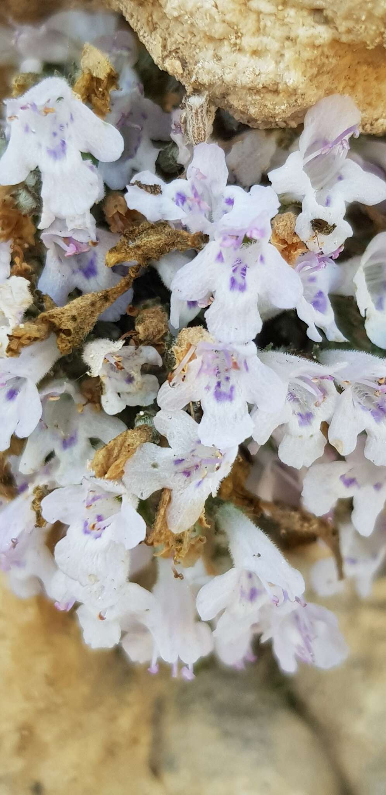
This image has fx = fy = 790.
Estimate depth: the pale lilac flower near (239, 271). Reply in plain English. Relative to the camera, the pale lilac flower near (239, 271) sits at a depth of 0.059 m.
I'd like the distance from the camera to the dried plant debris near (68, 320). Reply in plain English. The dried plant debris near (68, 320) appears at a camera distance of 0.066 m.
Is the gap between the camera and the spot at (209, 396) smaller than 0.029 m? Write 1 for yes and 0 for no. 0
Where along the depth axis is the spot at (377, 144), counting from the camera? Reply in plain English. From where the picture was taken, the spot at (377, 144) is about 0.074 m away.
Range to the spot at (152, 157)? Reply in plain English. The spot at (152, 157) sits 0.071 m from the camera.
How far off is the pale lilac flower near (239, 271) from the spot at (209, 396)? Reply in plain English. The pale lilac flower near (239, 271) lies at a distance from the spot at (209, 396) of about 0.010 m.
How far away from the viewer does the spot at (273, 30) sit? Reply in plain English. The camera is separated from the spot at (273, 30) by 0.061 m.
